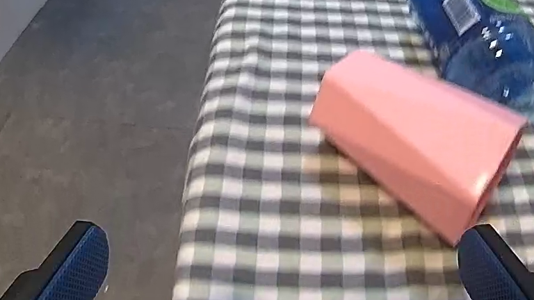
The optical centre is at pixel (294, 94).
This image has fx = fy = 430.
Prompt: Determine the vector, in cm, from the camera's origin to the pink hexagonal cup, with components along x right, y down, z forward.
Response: (6.5, 1.7, 17.0)

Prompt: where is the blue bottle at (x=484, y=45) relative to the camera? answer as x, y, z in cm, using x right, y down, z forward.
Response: (11.0, -3.2, 21.3)

